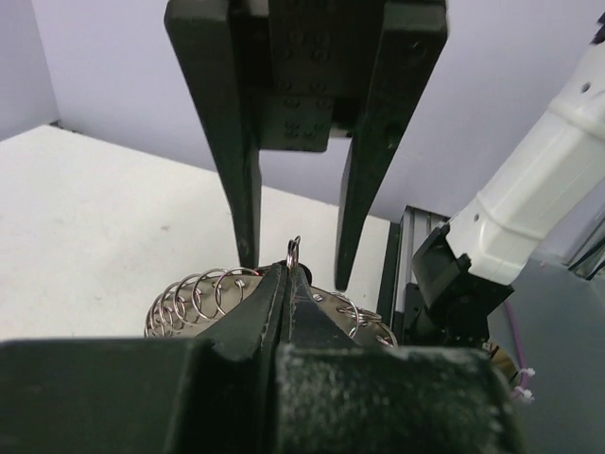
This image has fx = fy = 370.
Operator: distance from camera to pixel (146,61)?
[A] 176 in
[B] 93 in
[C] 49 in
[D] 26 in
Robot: D
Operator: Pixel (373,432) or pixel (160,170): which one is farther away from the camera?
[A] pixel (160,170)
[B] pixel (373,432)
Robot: A
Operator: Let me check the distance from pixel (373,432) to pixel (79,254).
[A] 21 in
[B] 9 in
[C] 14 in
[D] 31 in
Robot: A
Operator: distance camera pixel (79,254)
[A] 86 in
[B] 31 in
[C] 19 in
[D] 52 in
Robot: C
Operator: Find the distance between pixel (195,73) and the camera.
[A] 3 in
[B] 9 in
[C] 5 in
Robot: C
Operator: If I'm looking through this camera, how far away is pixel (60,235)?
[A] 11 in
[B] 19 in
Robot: B
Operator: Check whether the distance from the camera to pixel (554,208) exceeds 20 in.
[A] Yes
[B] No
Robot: B
